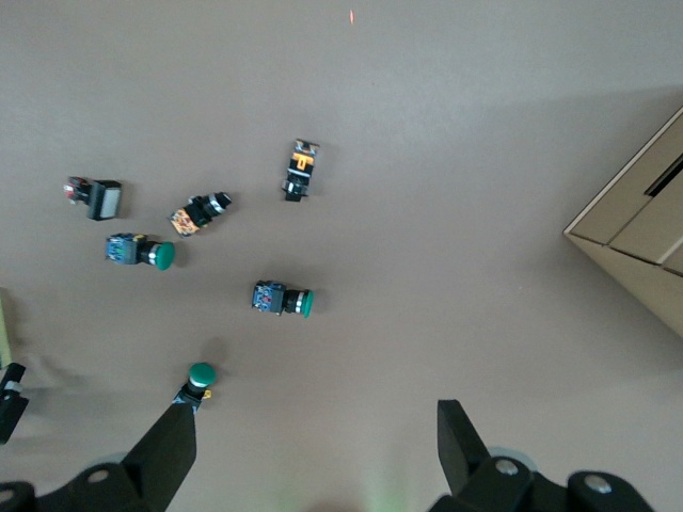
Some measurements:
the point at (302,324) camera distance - 23.2 inches
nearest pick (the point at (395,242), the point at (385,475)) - the point at (395,242)
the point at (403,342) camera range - 23.4 inches
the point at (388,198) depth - 21.3 inches
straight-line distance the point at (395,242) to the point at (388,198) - 2.3 inches
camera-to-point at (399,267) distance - 22.2 inches
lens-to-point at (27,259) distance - 22.2 inches
